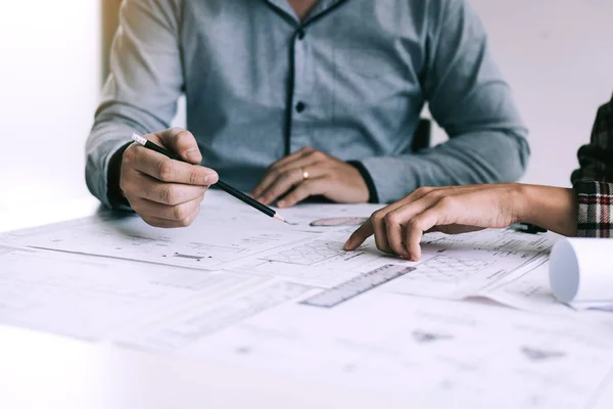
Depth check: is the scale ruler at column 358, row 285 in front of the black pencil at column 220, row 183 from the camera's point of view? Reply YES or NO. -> YES.
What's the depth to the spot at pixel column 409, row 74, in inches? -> From the lens, the spot at pixel column 409, row 74 is about 62.0 inches away.
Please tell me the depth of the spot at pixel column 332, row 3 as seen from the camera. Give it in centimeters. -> The distance between the lens and the spot at pixel column 332, row 3 is 153.4 centimeters.
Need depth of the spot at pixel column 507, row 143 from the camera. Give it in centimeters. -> In camera coordinates, the spot at pixel column 507, row 143 has a depth of 149.3 centimeters.
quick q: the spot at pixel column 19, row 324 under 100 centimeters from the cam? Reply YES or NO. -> YES.
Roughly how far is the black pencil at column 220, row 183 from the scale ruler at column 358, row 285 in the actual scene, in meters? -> The 3D distance between the black pencil at column 220, row 183 and the scale ruler at column 358, row 285 comes to 0.249 meters.
